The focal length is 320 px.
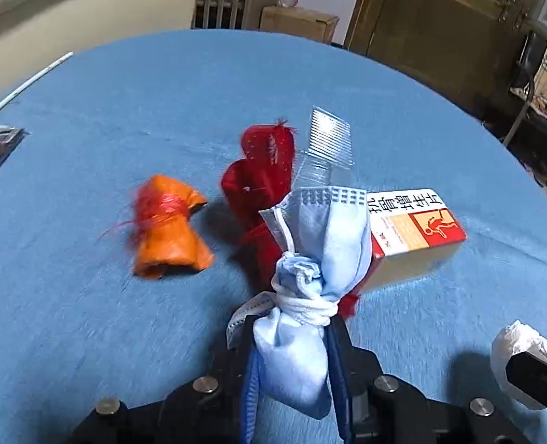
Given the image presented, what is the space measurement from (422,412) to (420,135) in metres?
0.367

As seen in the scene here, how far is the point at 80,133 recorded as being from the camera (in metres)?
0.270

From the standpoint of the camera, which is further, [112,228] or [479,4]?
[479,4]

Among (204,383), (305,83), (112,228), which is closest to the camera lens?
(204,383)

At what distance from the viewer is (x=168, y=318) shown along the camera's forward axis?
0.166m

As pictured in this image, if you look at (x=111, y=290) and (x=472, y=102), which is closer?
(x=111, y=290)

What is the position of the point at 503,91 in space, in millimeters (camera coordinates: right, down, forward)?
(1824, -1096, 1918)

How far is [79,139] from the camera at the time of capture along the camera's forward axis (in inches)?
10.36

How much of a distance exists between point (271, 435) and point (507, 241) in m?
0.281

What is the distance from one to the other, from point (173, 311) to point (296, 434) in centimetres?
9.5

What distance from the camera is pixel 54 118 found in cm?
28.5

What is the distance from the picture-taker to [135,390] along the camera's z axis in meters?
0.136

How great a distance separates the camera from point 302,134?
30.7cm

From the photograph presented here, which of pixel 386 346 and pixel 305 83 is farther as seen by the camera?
pixel 305 83

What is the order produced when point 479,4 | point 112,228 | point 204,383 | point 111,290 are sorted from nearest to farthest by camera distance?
point 204,383, point 111,290, point 112,228, point 479,4

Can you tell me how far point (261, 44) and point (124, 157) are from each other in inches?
14.32

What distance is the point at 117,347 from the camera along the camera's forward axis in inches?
5.90

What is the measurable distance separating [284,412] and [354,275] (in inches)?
3.46

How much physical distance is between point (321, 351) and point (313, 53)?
0.525 metres

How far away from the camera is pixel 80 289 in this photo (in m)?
0.167

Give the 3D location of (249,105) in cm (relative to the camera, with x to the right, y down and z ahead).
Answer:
(-2.7, -12.8, 33.4)

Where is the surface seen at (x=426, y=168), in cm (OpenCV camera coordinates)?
(16.2, -5.9, 30.8)

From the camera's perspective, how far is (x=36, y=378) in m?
0.125
